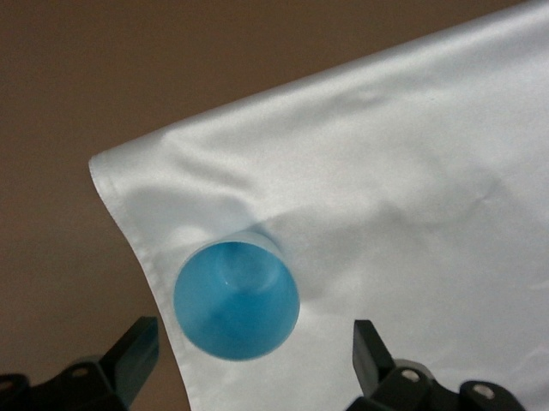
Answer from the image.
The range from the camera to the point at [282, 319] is 22.9 cm.
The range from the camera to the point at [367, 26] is 26.3 cm.
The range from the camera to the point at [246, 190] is 27.0 cm.
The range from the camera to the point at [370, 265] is 27.7 cm.
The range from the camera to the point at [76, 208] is 28.1 cm.
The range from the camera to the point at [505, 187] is 27.0 cm.
